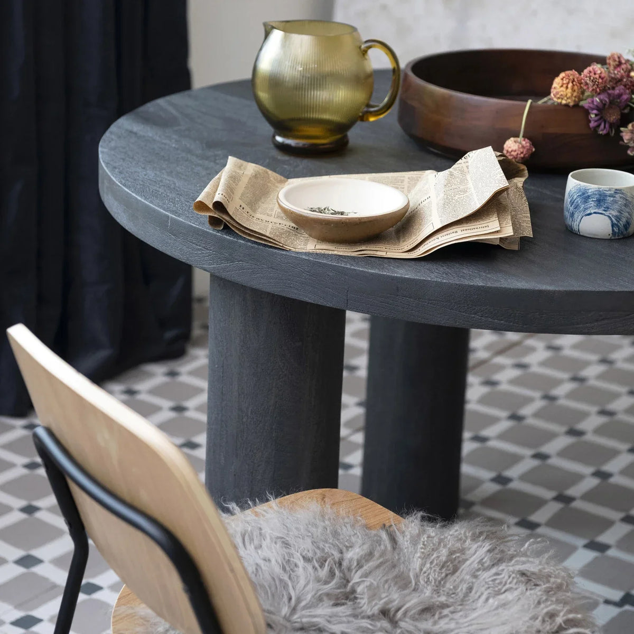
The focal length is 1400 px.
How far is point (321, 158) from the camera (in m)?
1.84
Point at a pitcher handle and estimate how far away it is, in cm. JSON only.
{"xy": [393, 86], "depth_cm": 188.5}
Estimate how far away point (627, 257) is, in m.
1.54
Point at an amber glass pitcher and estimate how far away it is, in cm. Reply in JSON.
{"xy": [317, 83], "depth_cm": 179.0}
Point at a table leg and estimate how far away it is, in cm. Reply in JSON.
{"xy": [271, 393], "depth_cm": 175.9}
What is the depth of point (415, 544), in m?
1.48
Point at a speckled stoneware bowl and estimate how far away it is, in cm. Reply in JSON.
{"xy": [343, 208], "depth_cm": 161.5}
